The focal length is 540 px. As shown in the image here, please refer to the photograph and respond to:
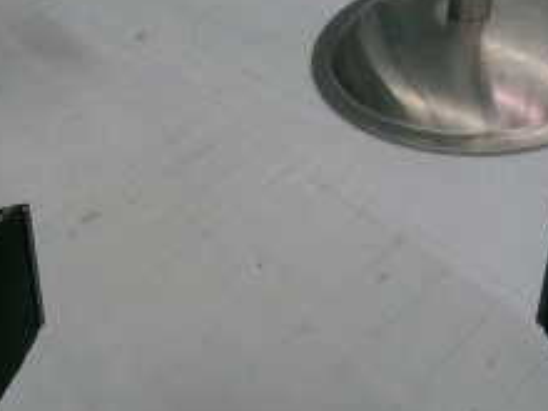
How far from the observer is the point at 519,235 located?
0.193 metres

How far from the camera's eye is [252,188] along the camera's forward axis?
9.02 inches

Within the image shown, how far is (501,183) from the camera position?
8.26 inches

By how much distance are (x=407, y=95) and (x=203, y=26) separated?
144mm

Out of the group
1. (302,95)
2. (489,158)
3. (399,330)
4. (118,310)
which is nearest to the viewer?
(399,330)

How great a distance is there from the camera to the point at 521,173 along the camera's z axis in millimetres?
211

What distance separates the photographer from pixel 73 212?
0.776 ft

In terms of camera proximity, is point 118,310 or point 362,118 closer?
point 118,310

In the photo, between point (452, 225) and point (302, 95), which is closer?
point (452, 225)

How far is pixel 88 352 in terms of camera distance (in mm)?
188

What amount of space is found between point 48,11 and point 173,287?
278 millimetres

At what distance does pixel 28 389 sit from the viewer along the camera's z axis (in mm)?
182

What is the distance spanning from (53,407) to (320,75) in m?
0.189

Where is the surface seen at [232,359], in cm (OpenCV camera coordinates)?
(-1.4, 5.1, 17.8)

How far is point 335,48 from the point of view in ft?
0.924

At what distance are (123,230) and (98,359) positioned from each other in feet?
0.192

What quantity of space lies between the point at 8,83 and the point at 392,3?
0.231m

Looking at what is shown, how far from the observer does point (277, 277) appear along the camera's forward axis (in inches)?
7.76

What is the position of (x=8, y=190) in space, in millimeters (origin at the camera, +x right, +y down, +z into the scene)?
(-130, -7, 255)

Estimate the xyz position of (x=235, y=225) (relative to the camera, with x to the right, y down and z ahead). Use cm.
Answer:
(-1.6, 0.8, 21.7)

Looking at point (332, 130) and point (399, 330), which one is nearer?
point (399, 330)

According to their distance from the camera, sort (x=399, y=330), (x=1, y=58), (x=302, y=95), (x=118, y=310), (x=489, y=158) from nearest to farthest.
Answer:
(x=399, y=330), (x=118, y=310), (x=489, y=158), (x=302, y=95), (x=1, y=58)

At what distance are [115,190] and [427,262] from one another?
0.137 metres
